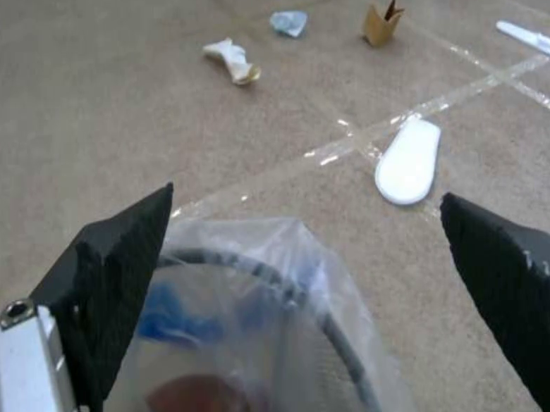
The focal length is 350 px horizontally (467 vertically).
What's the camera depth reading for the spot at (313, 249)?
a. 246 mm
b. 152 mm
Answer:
a. 246 mm
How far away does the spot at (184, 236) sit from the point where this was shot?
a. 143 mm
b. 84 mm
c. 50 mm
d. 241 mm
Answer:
d. 241 mm
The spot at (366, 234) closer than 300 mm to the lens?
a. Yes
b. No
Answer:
b. No
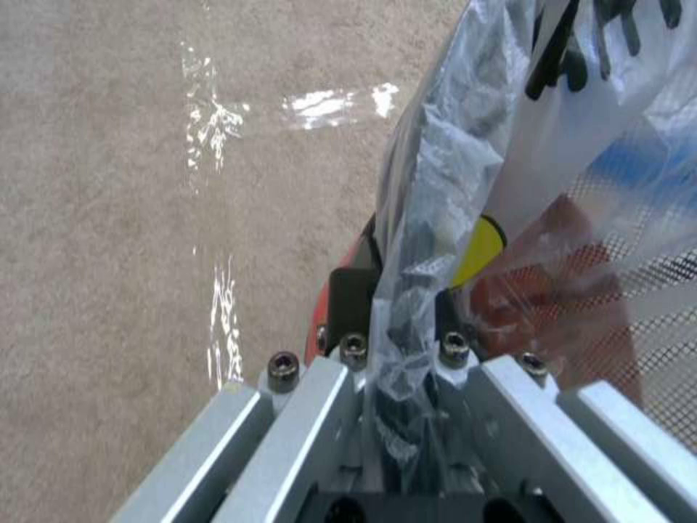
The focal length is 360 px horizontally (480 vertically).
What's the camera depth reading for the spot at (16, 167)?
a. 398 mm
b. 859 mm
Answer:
a. 398 mm
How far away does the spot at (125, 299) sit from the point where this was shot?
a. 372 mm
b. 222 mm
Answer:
a. 372 mm
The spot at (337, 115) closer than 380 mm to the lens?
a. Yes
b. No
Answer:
b. No
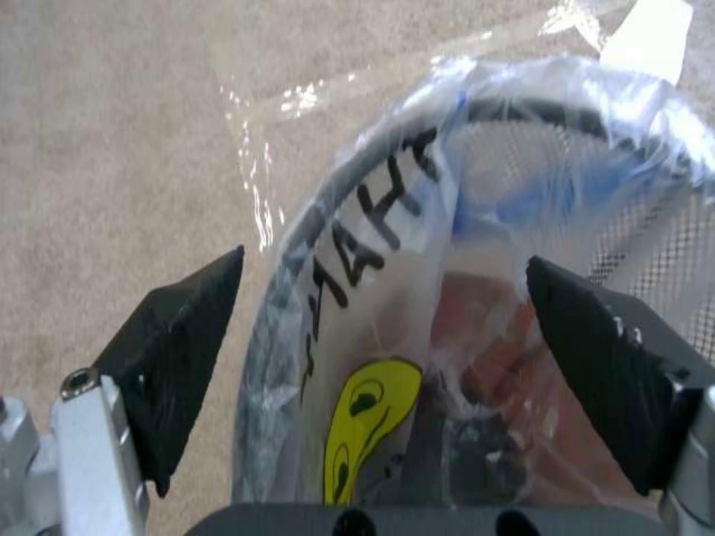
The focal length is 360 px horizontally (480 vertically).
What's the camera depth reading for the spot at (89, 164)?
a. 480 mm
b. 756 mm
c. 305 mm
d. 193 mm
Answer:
a. 480 mm
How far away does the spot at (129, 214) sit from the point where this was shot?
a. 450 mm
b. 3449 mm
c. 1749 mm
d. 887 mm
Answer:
a. 450 mm
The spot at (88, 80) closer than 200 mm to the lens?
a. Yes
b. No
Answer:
b. No
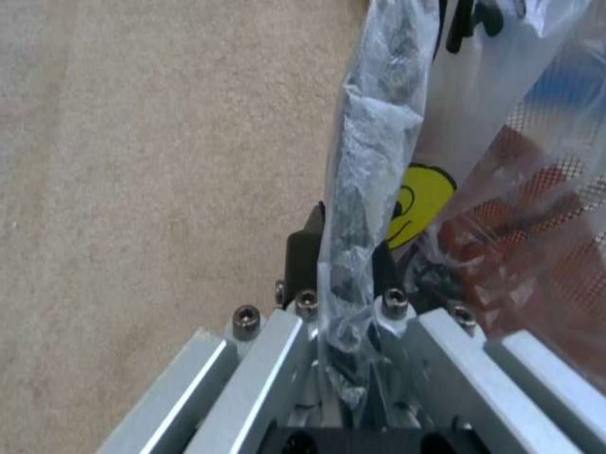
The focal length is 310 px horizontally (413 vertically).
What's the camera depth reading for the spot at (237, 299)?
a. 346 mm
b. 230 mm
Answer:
a. 346 mm
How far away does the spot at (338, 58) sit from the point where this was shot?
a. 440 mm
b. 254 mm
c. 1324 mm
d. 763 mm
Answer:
a. 440 mm
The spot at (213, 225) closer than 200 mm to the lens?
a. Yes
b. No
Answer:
b. No
